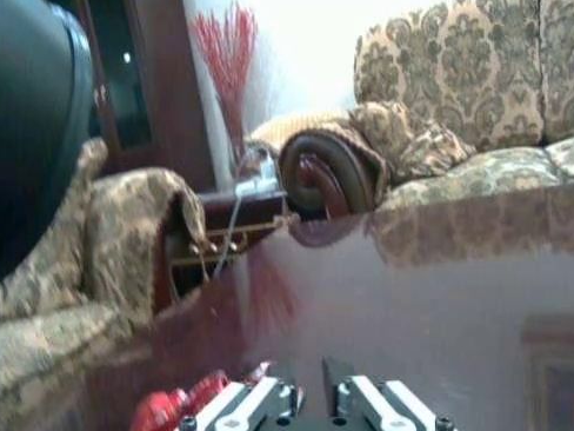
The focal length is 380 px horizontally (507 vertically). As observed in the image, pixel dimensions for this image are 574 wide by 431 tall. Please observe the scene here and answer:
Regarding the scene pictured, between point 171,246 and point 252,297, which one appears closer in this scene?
point 252,297

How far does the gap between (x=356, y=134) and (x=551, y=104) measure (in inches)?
29.77

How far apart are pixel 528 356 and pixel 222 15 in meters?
2.53

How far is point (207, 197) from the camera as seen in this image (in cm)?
184.7

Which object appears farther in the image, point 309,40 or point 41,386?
point 309,40

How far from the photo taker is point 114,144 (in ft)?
8.34

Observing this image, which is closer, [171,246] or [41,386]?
[41,386]

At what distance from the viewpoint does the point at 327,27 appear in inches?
86.93

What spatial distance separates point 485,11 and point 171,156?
177.4 centimetres

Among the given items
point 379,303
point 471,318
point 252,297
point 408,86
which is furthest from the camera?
point 408,86

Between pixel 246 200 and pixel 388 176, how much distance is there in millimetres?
588

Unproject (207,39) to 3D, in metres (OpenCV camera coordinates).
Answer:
(-0.469, -0.773, 2.298)

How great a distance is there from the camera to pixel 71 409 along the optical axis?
0.35 metres

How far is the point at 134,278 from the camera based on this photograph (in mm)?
1028

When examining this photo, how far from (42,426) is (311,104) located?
2.12 metres

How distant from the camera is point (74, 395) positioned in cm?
37.0

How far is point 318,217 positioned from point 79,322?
0.83 meters

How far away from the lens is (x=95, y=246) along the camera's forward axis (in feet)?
3.50

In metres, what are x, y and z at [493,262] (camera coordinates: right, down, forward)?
(0.237, 0.040, 0.439)

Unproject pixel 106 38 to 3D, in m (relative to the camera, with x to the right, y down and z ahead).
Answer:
(-1.131, -0.828, 2.426)

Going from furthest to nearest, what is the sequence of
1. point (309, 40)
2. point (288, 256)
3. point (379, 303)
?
point (309, 40)
point (288, 256)
point (379, 303)

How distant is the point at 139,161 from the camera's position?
2.47m

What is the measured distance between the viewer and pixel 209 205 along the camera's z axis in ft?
5.75
